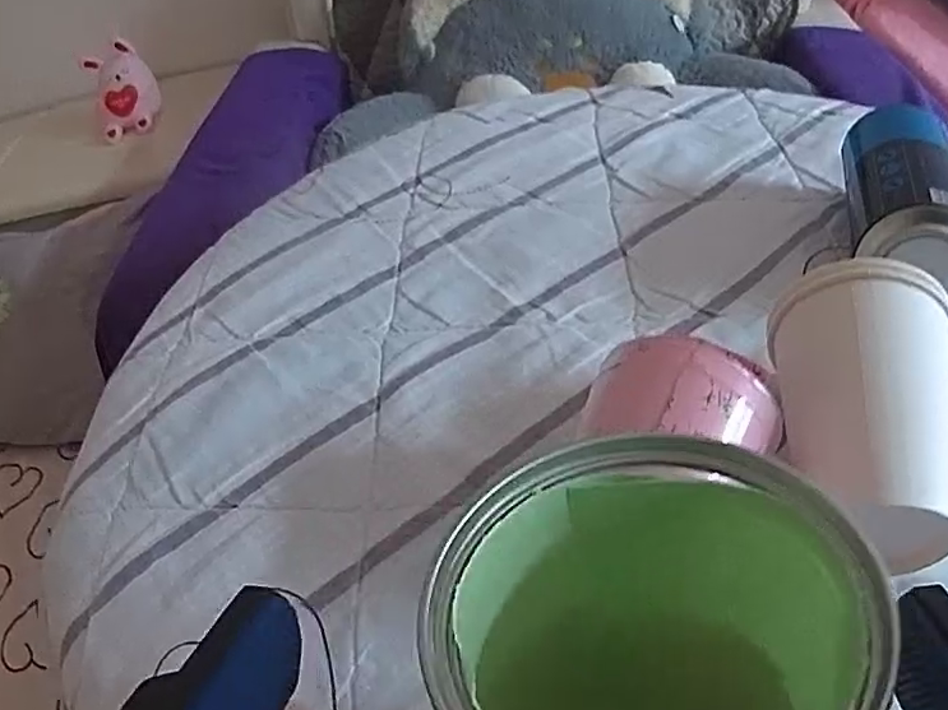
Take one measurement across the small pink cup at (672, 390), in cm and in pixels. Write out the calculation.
Actual span ≈ 5.6 cm
Edges: (595, 383), (775, 400)
Span in pixels = √((775 - 595)² + (400 - 383)²) = 181 px
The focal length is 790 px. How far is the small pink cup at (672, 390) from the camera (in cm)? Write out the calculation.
Distance = focal length · actual span / span in pixels = 790 · 5.6 / 181 = 24.4 cm
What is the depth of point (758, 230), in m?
0.396
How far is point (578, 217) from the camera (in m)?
0.406
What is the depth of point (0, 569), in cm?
71.4
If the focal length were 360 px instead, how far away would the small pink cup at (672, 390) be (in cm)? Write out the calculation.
Distance = focal length · actual span / span in pixels = 360 · 5.6 / 181 = 11.1 cm
